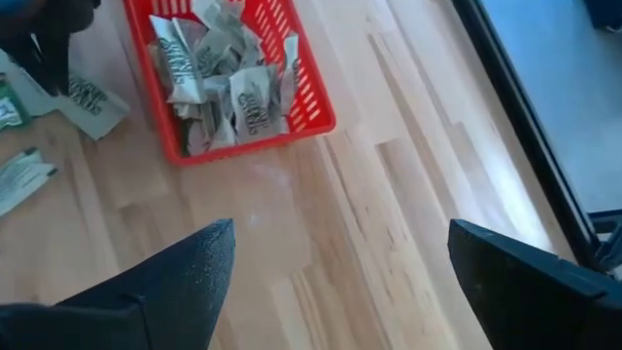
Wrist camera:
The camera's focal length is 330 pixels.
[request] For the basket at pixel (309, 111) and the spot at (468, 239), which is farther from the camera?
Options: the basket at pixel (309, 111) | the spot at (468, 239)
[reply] the basket at pixel (309, 111)
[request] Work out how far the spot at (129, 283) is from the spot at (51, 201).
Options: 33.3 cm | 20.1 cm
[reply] 20.1 cm
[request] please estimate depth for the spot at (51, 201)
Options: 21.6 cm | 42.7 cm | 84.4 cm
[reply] 21.6 cm
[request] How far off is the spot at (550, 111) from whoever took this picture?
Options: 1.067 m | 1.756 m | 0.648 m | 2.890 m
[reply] 1.756 m
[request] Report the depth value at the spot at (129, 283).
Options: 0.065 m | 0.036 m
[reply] 0.065 m
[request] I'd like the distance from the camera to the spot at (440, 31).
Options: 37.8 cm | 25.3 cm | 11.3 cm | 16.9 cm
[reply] 37.8 cm
